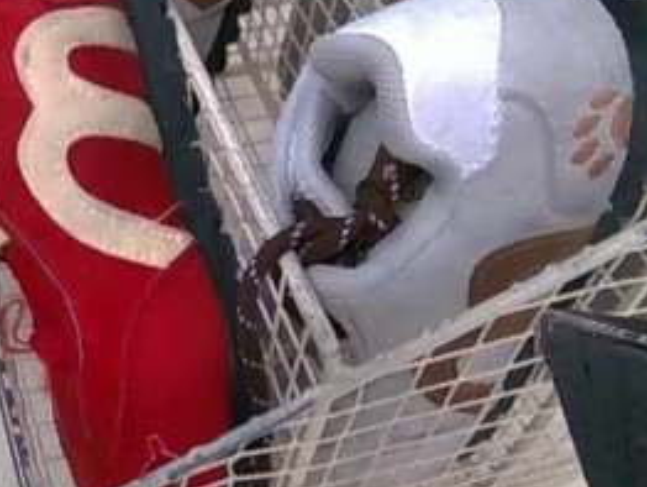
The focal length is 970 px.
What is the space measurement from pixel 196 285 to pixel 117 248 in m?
0.020

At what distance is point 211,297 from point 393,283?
0.051 m

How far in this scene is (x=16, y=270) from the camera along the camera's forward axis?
218 mm

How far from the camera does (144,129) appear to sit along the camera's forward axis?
225 millimetres

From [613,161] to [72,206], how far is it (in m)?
0.112

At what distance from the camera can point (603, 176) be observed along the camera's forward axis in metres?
0.186

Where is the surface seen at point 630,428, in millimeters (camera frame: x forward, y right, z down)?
(91, 27, 17)

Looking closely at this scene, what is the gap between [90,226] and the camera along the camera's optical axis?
21.3 cm

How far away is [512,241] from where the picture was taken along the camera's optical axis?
0.186m

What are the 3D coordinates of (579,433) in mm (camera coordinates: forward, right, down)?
(104, 26, 20)

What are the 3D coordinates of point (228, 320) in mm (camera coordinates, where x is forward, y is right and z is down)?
(219, -23, 17)

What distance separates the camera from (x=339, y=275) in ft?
0.618

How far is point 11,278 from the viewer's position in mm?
224

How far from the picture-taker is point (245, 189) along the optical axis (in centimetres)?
21.1

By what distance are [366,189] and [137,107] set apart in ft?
0.217

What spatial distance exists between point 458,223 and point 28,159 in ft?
0.323

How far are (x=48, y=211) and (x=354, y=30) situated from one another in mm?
81

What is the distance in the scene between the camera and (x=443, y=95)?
172 mm
